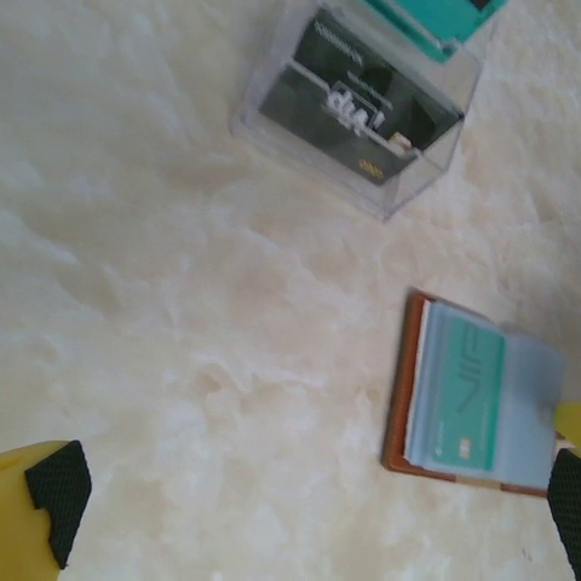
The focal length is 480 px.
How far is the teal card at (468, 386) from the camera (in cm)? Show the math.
Physical span ≈ 8.8 cm
Edges: (457, 467), (478, 325)
Span in the image = √((478 − 457)² + (467 − 325)²) = 144 px
Distance = focal length × physical span / span in the image = 480 × 8.8 / 144 = 29.3 cm
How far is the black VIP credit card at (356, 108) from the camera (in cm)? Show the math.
Physical span ≈ 5.6 cm
Edges: (324, 152), (389, 64)
Span in the image = √((389 − 324)² + (152 − 64)²) = 109 px
Distance = focal length × physical span / span in the image = 480 × 5.6 / 109 = 24.7 cm
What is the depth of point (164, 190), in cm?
21.4
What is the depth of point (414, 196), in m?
0.273
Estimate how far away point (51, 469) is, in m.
0.083
